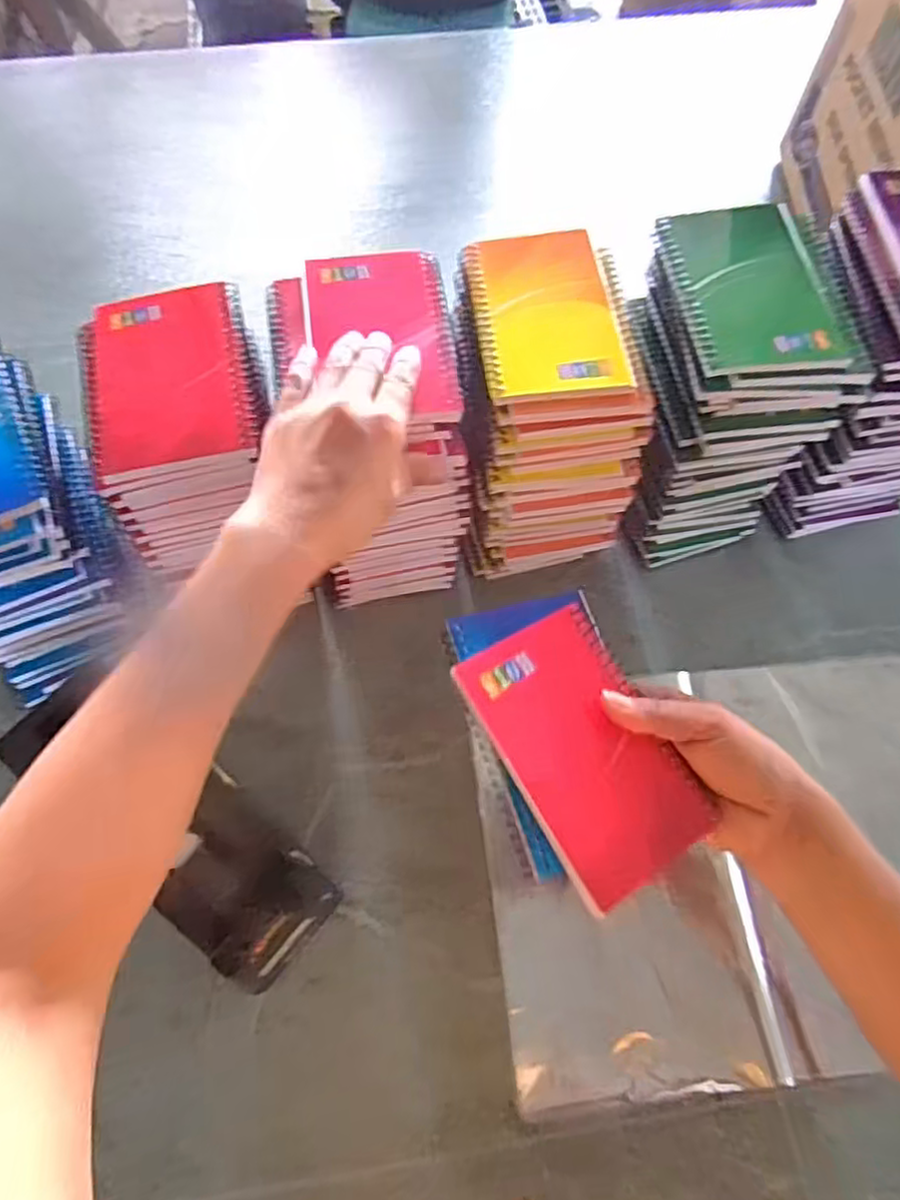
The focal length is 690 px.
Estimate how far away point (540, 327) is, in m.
0.402
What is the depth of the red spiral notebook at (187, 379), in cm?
40.0
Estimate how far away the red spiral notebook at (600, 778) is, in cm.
33.5
